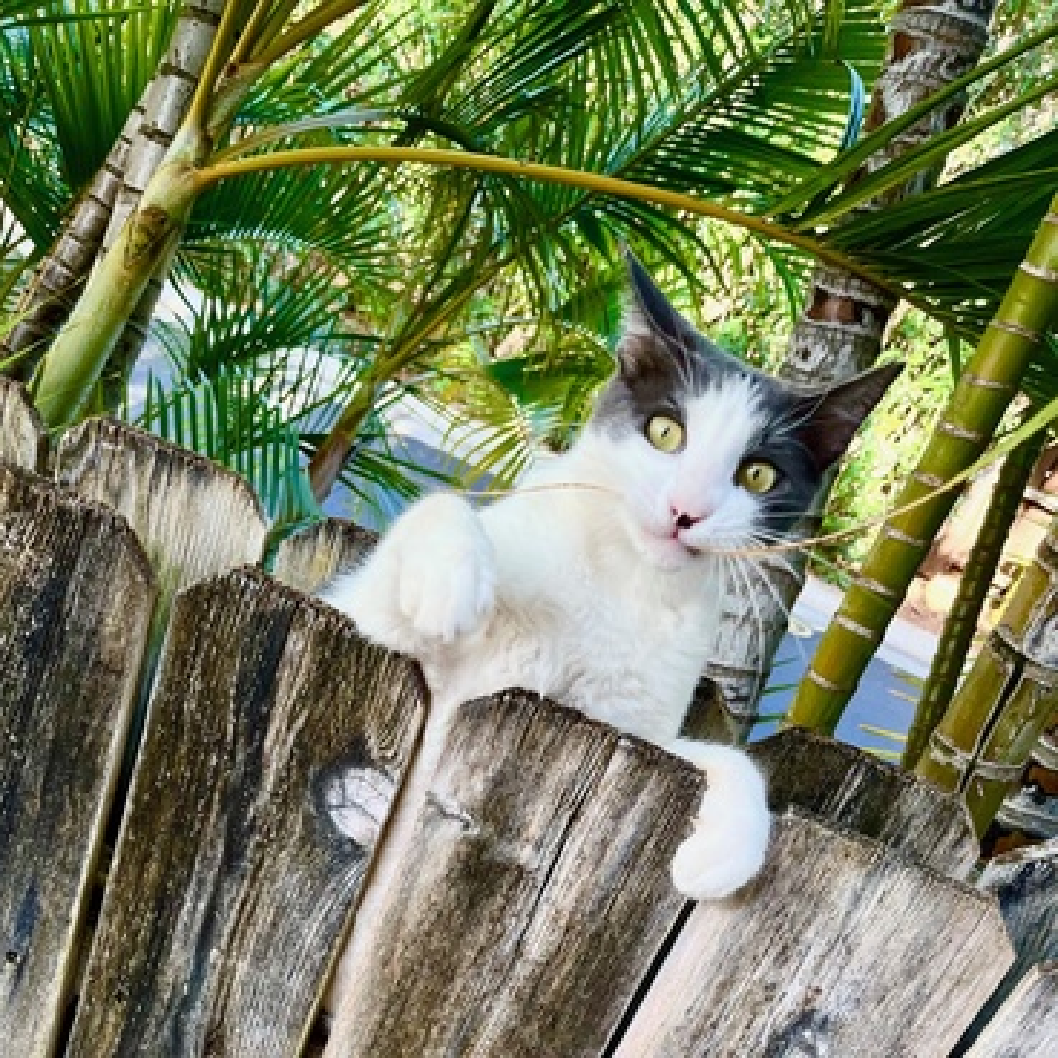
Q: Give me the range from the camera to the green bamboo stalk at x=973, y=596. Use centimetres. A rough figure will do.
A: 114
